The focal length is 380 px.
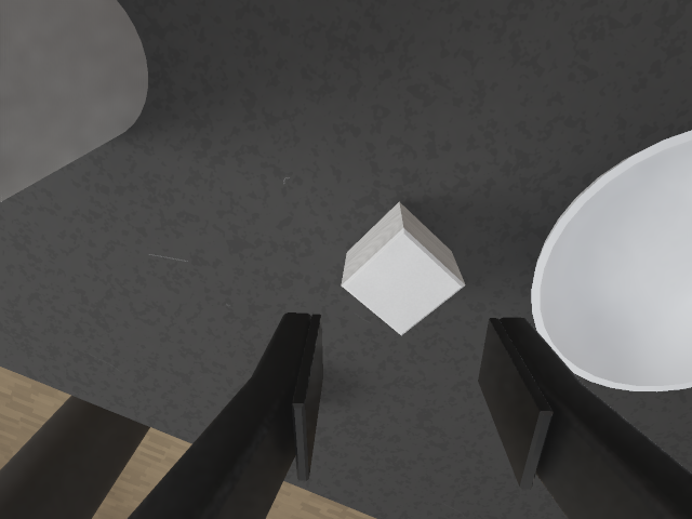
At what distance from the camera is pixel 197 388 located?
0.22 meters

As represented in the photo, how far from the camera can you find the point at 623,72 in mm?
135

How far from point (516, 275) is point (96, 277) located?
20.0cm

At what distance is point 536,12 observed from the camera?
12.9cm

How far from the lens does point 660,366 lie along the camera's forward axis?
0.16 m

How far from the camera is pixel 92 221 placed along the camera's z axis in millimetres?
176

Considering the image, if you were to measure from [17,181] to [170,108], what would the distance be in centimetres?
6.9

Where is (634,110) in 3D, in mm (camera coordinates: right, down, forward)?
(105, -54, 140)

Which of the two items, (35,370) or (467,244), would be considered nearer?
(467,244)

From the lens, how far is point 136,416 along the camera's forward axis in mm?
231

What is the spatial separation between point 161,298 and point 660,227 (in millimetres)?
223

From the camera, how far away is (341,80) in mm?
143

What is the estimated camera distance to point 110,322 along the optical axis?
0.659 ft

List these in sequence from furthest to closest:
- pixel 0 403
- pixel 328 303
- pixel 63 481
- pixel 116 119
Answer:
pixel 0 403
pixel 63 481
pixel 328 303
pixel 116 119

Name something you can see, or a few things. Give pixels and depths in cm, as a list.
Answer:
- cube [401,270]: 13.9 cm
- bowl [624,274]: 16.3 cm

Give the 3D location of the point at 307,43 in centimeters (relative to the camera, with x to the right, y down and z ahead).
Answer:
(-1.4, -7.8, 13.8)

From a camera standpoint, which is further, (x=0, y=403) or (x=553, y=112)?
(x=0, y=403)

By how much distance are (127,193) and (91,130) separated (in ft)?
0.18
